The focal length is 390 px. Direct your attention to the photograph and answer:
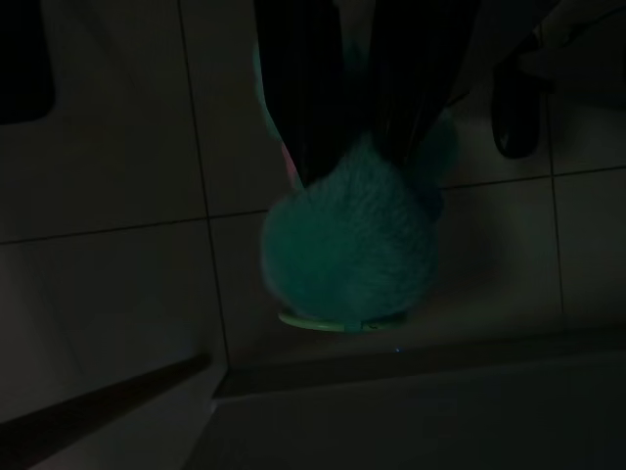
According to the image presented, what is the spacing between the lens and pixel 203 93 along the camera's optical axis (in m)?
0.640

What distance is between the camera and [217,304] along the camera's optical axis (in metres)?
0.683

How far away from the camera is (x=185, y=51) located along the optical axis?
0.630m

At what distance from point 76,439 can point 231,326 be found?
330 millimetres

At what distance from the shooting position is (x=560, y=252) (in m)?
0.672

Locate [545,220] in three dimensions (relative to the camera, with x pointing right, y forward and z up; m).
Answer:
(0.401, 0.667, 0.039)

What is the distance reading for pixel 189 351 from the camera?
27.22 inches

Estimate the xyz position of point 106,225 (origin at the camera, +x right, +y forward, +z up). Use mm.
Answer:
(-362, 675, 31)

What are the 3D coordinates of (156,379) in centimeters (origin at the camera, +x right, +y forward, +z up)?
(-21.8, 53.7, -18.8)

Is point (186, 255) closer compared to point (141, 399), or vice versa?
point (141, 399)

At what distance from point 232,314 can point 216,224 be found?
160 millimetres

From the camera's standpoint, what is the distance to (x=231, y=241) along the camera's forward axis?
0.671 m

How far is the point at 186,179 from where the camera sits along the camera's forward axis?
25.90 inches

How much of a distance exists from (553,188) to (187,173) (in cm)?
62.5

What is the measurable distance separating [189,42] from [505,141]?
55.0cm

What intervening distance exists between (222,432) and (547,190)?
646 millimetres

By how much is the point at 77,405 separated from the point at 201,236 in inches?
13.33

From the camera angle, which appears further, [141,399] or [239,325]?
[239,325]

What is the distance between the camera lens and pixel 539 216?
0.666 metres

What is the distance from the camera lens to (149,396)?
50.8 centimetres
